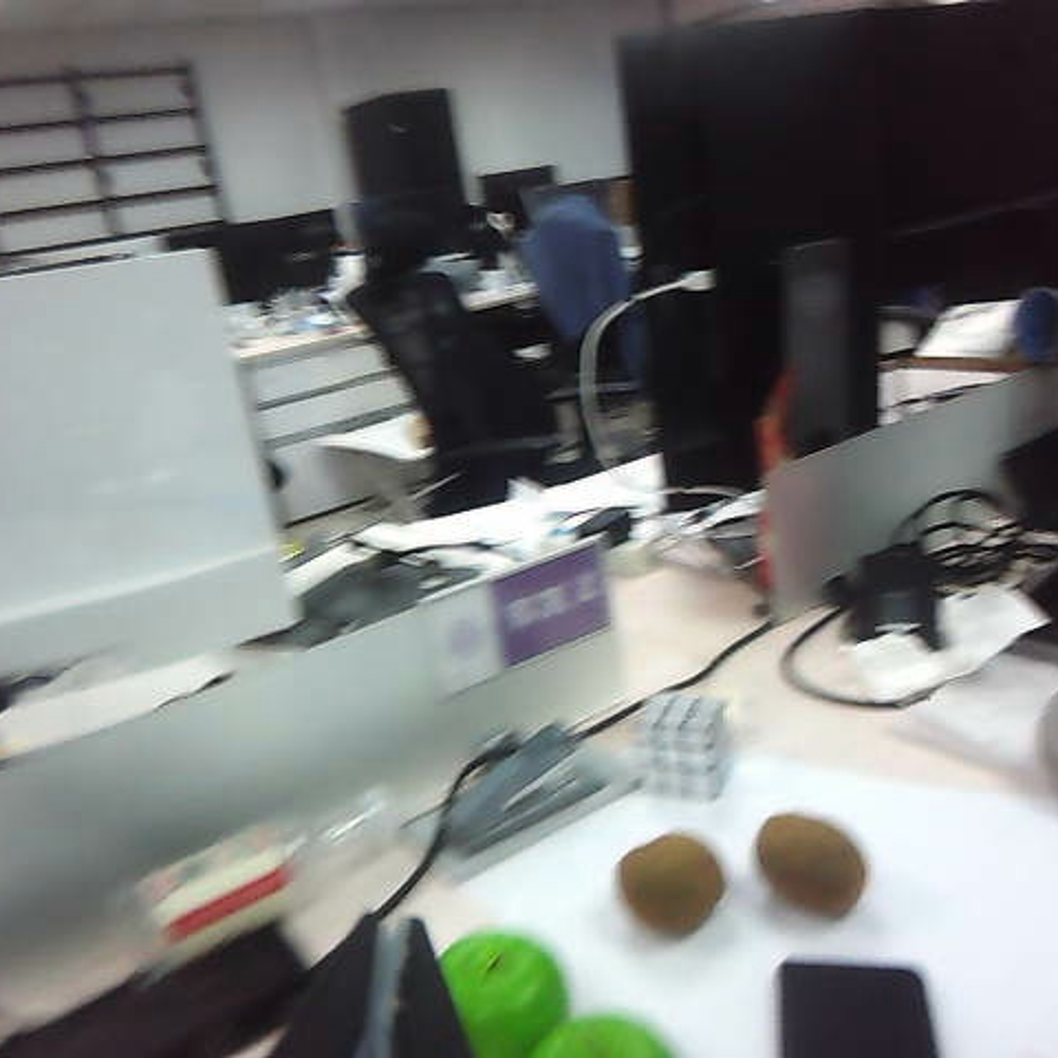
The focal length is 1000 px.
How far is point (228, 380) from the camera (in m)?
0.79
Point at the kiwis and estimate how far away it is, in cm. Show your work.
Location: (671, 880)
Opposite edges: (634, 919), (706, 847)
Apparent size = sqrt((706 - 634)^2 + (919 - 847)^2) = 102 px
Real size ≈ 6.2 cm
Depth = focal length * real size / apparent size = 1000 * 6.2 / 102 = 60.8 cm
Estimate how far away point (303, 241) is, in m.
5.61
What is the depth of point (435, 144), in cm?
573.5
